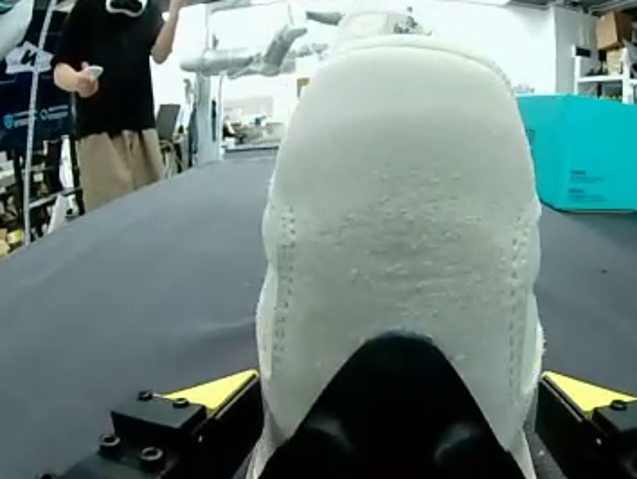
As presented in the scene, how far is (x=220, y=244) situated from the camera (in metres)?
0.337

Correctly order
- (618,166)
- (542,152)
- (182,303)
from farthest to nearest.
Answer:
(542,152)
(618,166)
(182,303)

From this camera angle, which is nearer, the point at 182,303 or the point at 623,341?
the point at 623,341

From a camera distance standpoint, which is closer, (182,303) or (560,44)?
(182,303)

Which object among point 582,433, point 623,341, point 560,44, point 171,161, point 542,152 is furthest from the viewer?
point 560,44

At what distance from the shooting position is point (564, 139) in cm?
34.9

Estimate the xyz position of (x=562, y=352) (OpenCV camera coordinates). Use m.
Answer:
(0.115, 0.056, 0.149)

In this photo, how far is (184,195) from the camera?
22.39 inches

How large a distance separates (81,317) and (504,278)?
0.838 feet

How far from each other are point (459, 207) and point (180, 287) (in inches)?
9.10

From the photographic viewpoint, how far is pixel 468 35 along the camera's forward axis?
4.042 meters

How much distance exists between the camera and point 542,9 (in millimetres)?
3731

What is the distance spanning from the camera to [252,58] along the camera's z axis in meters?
1.781

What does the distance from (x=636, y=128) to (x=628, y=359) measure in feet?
1.170

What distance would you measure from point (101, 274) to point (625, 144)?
1.862 ft

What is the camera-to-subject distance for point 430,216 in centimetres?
6.4

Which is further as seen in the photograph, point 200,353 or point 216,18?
point 216,18

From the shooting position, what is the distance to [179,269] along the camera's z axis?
0.287m

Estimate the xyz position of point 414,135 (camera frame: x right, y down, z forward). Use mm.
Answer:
(17, -19, 65)

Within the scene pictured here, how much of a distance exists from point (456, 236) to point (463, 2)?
5225 mm

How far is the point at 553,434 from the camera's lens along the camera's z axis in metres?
0.076

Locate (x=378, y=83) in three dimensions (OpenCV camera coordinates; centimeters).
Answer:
(1.1, -3.1, 6.9)

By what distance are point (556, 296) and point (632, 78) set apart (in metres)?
4.141
